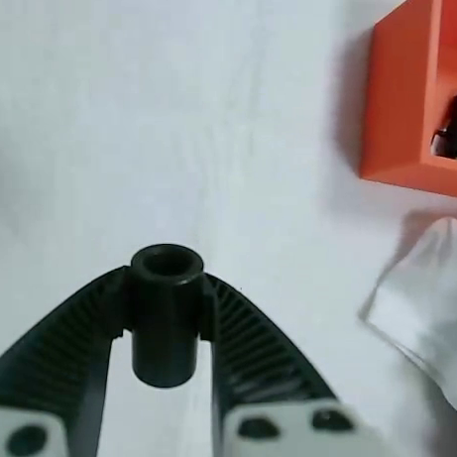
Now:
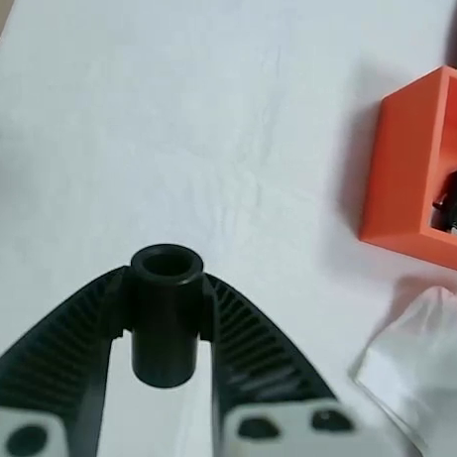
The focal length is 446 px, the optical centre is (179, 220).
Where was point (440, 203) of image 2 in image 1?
[444, 130]
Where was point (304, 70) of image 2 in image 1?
[287, 3]
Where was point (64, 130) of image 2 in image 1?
[38, 96]
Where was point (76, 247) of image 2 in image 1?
[66, 217]
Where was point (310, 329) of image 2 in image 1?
[316, 275]
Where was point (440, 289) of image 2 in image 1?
[449, 220]
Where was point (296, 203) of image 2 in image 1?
[291, 147]
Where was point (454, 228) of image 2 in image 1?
out of view
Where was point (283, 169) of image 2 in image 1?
[273, 112]
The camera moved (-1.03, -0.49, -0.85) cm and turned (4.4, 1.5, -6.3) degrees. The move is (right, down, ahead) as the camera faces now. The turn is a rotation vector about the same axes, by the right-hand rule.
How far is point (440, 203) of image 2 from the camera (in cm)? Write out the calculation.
Match in image 1: (444, 130)
Lens distortion: small
With the camera's turn undone = (444, 130) rotated by (-4.4, -1.5, 6.3) degrees = (432, 194)
Parallax in y = 194 - 203 = -9 px, too small to triangulate
Estimated depth ≈ 28.5 cm
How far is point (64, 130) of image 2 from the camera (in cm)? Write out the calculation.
Match in image 1: (38, 96)
Lens distortion: small
With the camera's turn undone = (38, 96) rotated by (-4.4, -1.5, 6.3) degrees = (40, 116)
Parallax in x = 40 - 64 = -24 px
Pixels from centre = 40 - 179 = -139 px
Depth = (focal length · move right - pixels from centre · move ahead) / parallax = (446 · (-1.03) - (-139) · (-0.85)) / (-24) = (-459.38 - 118.15) / (-24) = -577.53 / (-24) = 24.1 cm
